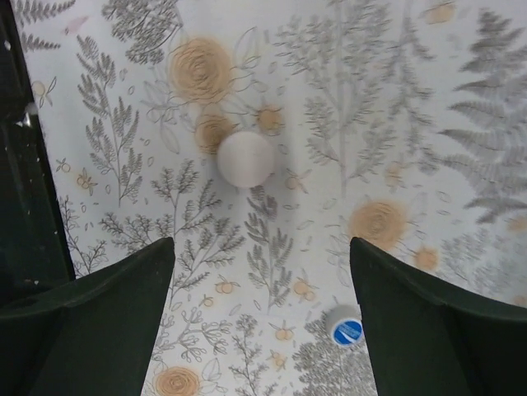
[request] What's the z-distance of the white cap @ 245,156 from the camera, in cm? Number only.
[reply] 22.8
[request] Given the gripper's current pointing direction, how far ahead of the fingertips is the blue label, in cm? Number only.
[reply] 0.7
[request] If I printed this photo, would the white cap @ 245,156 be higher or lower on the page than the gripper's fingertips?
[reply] Higher
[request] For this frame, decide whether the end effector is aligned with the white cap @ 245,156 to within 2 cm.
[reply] No
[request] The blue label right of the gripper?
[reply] Yes
